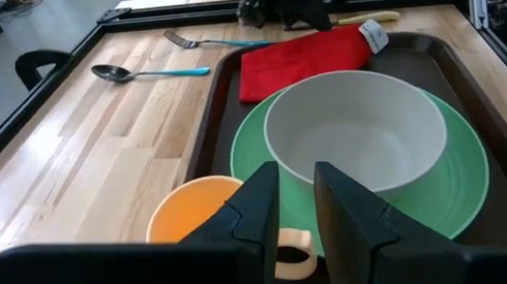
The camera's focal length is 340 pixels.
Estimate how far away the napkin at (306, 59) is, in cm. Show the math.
Actual size ≈ 20.7 cm
Opposite edges: (240, 81), (365, 40)
Apparent size = √((365 - 240)² + (81 - 40)²) = 132 px
Depth = focal length × actual size / apparent size = 340 × 20.7 / 132 = 53.3 cm
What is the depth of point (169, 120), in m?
0.477
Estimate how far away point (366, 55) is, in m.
0.525
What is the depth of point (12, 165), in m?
0.438
